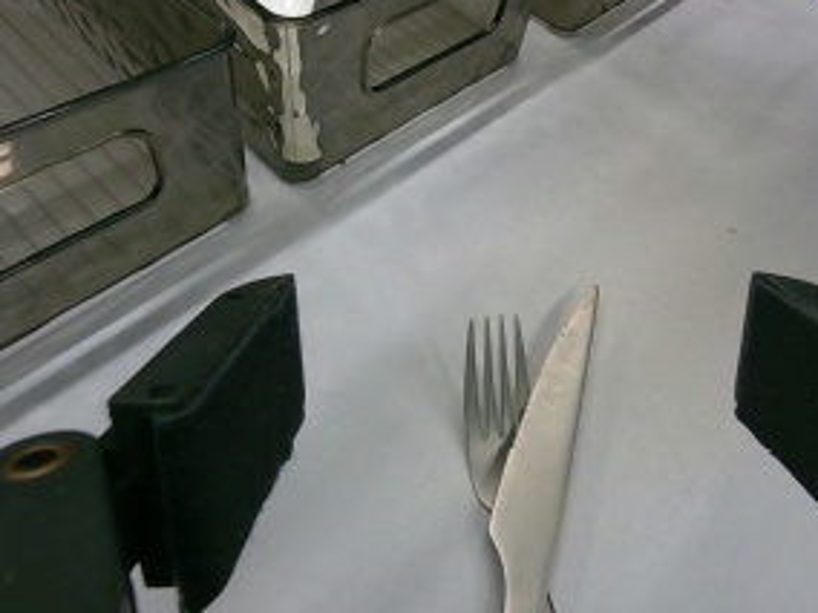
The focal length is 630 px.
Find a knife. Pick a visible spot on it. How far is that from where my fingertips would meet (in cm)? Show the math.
Where the fingertips would meet: pixel (528, 304), depth ~ 11.2 cm
Knife: pixel (525, 519), depth ~ 19.1 cm
Forward = object depth - fingertip depth = 19.1 - 11.2 = 7.9 cm
Right of the fingertips ~ 0.7 cm
Down from the fingertips ~ 7.1 cm
Total distance = sqrt(forward**2 + right**2 + down**2) = sqrt(7.9**2 + 0.7**2 + 7.1**2) = 10.6 cm
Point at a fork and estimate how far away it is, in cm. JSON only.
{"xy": [496, 395], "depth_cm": 21.6}
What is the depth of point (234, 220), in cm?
23.7
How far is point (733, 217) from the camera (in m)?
0.29
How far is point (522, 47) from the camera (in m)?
0.34
